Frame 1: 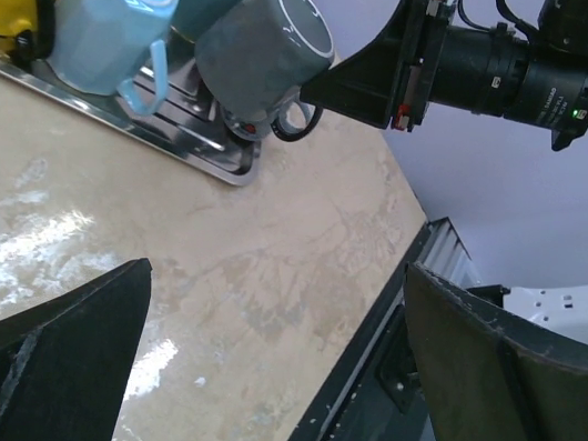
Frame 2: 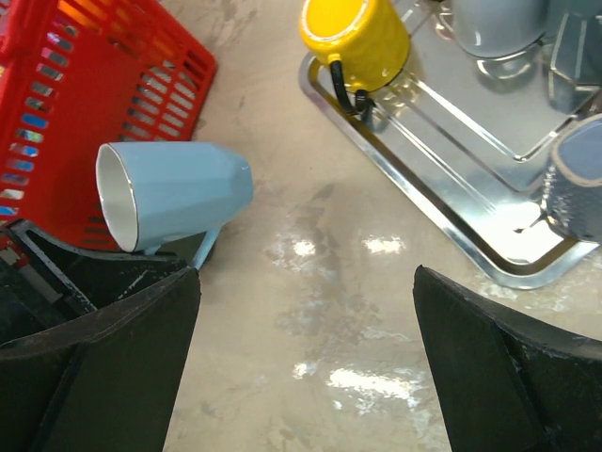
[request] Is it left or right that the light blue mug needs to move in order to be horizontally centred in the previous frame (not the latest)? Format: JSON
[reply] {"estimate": "right"}
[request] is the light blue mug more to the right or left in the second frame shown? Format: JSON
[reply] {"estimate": "left"}
